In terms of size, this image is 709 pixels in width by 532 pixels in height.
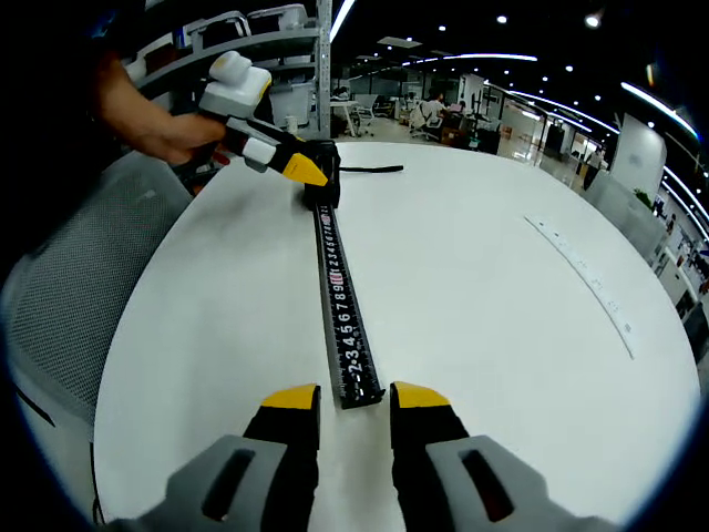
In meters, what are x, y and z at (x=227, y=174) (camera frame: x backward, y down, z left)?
(-0.425, -0.219, 0.290)

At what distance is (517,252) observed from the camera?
24.7 cm

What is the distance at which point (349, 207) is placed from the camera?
0.299m

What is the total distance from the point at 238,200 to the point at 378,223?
0.744 ft

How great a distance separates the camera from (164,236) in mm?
287

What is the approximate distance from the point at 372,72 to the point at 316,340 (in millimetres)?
6387

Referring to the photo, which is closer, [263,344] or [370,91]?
[263,344]

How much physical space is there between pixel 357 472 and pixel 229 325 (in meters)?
0.141

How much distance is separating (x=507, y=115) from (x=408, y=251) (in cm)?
629.9

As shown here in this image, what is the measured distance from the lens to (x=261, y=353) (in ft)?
0.492

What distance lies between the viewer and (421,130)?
4065 millimetres

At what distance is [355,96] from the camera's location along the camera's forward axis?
362.2cm

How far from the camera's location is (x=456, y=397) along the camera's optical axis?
0.130 m

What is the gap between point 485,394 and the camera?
12.9 centimetres

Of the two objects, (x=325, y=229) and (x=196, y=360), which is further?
(x=325, y=229)

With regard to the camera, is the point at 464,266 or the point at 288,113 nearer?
the point at 464,266

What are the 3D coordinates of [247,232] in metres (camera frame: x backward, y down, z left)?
(-0.257, -0.051, 0.134)
